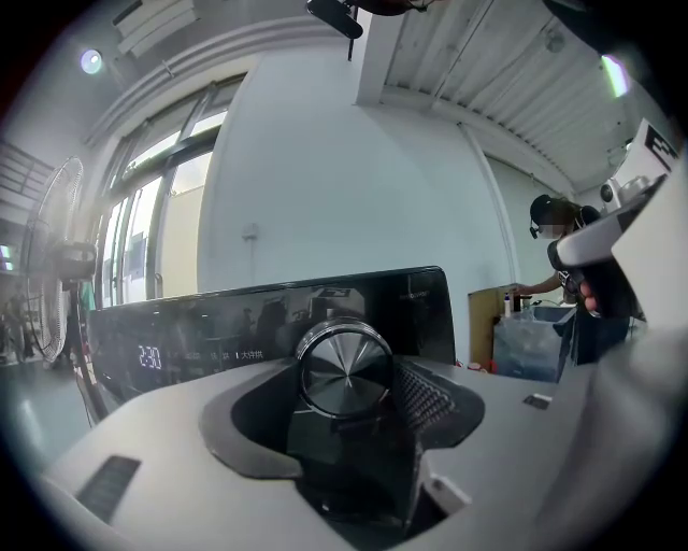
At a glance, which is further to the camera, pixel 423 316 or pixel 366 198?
pixel 366 198

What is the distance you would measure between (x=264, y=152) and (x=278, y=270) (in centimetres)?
84.7

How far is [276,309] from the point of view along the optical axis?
0.378 ft

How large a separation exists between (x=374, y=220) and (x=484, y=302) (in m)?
0.96

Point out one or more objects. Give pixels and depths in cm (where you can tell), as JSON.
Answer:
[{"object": "brushed dial", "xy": [344, 372], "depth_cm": 9.8}, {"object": "black panel", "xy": [246, 329], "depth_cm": 11.1}, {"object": "lit display", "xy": [149, 357]}]

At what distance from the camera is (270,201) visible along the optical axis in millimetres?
870

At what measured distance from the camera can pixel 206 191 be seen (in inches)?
32.20

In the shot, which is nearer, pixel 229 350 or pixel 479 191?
pixel 229 350

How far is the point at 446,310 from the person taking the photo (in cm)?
13.0

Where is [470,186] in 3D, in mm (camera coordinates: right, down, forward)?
(1048, -749, 1041)

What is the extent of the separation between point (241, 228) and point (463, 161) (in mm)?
1838

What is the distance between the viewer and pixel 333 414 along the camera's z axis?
9.5 cm

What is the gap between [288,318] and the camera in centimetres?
11.5

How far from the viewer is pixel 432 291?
130mm

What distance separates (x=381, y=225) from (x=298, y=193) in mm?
530

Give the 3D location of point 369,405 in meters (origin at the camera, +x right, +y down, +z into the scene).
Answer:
(0.018, 0.091, 0.097)

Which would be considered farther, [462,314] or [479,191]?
[479,191]

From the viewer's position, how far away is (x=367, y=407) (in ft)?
0.32
